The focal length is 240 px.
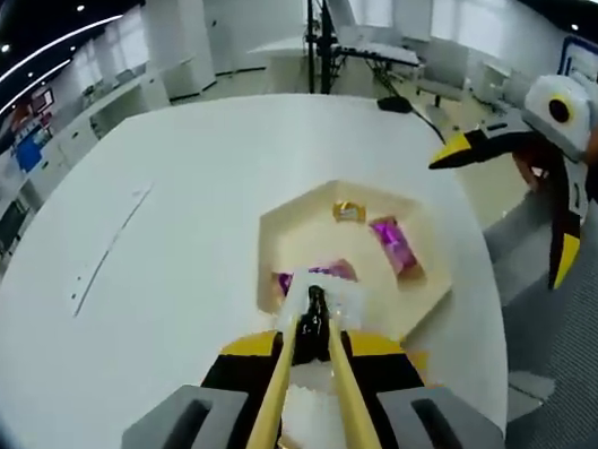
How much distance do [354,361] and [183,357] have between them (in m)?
0.209

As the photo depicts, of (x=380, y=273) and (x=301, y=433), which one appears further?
(x=380, y=273)

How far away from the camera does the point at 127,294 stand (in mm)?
252

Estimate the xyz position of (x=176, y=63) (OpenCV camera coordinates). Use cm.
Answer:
(-185.4, -240.9, 264.3)

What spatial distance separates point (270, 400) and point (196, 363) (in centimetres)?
19.3

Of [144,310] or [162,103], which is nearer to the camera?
[144,310]

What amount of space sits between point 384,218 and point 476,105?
13.092ft

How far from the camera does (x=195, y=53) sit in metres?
2.896

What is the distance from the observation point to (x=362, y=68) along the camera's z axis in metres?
1.911

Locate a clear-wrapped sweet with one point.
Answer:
(327,301)

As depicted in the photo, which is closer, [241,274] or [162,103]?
[241,274]

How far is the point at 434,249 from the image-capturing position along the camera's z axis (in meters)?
0.238

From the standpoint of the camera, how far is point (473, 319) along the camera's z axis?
19.8 centimetres

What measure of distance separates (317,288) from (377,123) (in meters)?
0.464

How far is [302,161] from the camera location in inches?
15.90

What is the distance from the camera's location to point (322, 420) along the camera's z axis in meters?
0.158

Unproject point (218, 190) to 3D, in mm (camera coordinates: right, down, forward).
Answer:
(-130, -55, 371)

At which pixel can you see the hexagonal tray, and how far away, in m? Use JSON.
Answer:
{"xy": [422, 301], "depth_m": 0.215}

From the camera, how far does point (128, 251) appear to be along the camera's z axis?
0.301 metres
